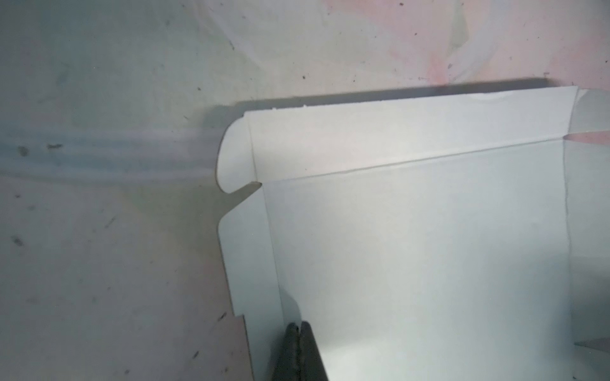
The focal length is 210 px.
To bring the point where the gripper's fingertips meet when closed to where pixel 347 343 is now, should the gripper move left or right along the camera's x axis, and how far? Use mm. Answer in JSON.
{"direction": "right", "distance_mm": 25}

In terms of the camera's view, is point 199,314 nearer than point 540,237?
Yes

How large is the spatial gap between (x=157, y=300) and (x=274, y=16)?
125mm

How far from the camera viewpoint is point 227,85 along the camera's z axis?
0.304ft

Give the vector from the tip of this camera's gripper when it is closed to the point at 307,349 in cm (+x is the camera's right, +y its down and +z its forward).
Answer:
(0.5, -0.4, -1.8)

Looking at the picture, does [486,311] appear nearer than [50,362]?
No

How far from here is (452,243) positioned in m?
0.113

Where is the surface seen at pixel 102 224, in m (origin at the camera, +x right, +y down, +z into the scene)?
(-0.074, 0.006, 0.082)

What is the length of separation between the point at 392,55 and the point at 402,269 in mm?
104

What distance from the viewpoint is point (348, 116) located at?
0.339 ft

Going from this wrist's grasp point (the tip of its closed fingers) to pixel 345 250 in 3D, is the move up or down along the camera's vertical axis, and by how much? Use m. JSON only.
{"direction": "up", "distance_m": 0.032}

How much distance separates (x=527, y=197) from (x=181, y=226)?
185 mm

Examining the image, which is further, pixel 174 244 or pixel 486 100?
pixel 486 100

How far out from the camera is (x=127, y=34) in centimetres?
8.4

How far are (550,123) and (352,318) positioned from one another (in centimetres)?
16.4

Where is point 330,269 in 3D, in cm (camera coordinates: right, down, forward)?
(1.6, 2.7, 10.1)

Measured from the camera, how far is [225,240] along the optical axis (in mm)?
93

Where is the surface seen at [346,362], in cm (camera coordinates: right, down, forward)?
(2.4, 6.9, 10.3)

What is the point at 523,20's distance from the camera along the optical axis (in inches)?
5.35

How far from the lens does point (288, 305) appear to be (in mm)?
98

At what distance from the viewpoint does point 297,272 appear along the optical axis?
99mm

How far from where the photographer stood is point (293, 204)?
98 mm

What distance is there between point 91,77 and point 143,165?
0.035m

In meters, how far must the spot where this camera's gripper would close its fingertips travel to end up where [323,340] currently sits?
0.017

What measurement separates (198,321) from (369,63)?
139 mm
